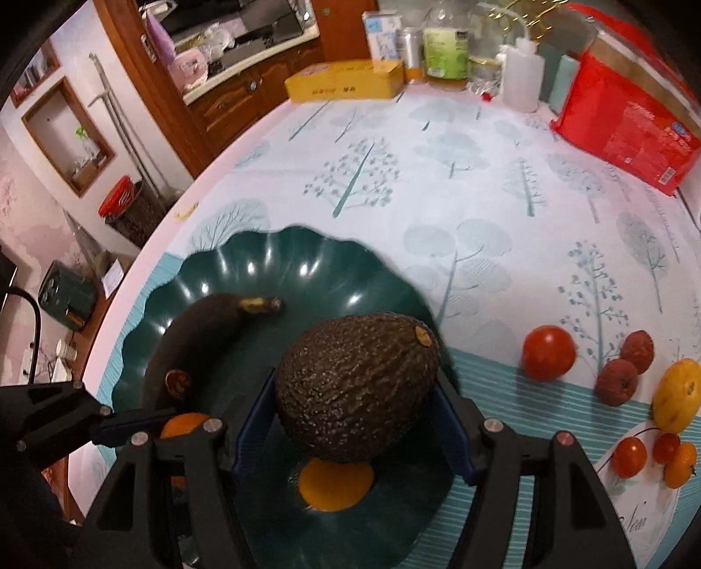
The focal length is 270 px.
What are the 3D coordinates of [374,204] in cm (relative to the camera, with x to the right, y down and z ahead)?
(1.9, -7.9, 20.8)

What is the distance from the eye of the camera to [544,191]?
191 millimetres

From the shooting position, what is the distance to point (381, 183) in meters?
0.219

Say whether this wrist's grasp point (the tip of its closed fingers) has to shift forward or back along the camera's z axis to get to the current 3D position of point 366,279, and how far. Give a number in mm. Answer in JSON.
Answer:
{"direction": "forward", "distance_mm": 24}

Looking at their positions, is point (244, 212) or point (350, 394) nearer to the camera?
point (350, 394)

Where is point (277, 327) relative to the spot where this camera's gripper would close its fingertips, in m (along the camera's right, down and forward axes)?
(-0.048, -0.020, 0.035)

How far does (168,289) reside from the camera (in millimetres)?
175

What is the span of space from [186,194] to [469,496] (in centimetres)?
41.3

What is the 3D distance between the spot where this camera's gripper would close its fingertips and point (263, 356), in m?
0.062

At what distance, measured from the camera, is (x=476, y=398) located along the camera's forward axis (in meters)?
0.132

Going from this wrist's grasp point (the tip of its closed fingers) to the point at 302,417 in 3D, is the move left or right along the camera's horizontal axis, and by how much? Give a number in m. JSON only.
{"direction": "left", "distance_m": 0.019}

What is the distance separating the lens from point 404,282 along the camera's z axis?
0.141 m

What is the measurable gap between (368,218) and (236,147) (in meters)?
0.266

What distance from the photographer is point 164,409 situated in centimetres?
12.7

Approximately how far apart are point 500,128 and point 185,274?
377mm

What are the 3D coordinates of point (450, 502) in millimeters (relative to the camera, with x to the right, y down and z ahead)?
(53, 109, 108)

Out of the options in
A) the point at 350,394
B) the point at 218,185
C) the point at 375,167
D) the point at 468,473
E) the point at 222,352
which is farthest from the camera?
the point at 218,185

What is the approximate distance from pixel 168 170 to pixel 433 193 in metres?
1.296

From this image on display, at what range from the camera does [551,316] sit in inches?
5.62

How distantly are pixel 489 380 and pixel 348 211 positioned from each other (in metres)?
0.162

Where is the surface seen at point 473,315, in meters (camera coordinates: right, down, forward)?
(0.076, 0.009, 0.154)

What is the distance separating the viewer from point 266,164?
26.9 cm

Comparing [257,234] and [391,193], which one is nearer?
[257,234]

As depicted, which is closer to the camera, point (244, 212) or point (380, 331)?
point (380, 331)

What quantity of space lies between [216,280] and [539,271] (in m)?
0.237

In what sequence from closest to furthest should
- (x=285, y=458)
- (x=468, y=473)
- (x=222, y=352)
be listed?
1. (x=468, y=473)
2. (x=285, y=458)
3. (x=222, y=352)

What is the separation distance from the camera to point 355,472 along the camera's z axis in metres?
0.103
